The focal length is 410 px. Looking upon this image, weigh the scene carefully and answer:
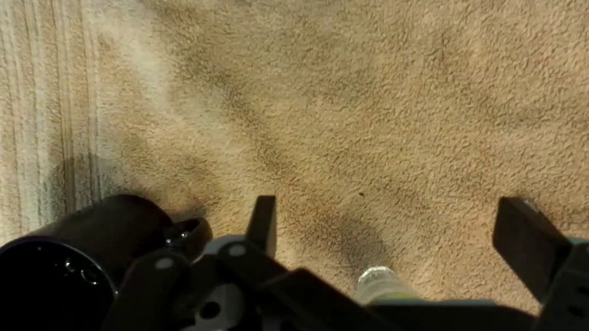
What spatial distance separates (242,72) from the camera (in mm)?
293

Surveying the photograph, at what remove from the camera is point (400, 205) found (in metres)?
0.297

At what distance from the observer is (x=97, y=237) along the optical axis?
24.0 centimetres

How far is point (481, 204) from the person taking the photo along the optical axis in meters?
0.293

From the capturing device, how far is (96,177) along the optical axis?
12.46 inches

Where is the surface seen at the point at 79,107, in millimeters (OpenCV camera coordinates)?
(-159, -43, 307)

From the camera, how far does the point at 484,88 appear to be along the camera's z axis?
0.283 meters

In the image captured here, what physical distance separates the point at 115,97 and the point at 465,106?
0.825 ft

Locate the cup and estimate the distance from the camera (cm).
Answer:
(379, 280), 27.5 cm

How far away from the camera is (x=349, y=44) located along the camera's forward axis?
283 millimetres

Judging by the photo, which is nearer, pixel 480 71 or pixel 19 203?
pixel 480 71

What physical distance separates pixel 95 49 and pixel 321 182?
19.0 cm

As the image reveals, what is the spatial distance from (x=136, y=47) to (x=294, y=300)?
0.262 meters

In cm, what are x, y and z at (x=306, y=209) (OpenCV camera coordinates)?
(1.0, 3.4, 30.6)

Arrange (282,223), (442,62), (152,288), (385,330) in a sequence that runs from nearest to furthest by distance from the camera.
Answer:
(385,330), (152,288), (442,62), (282,223)

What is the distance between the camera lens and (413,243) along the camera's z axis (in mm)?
304

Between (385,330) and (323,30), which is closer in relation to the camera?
(385,330)

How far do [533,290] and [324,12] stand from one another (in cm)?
21.8
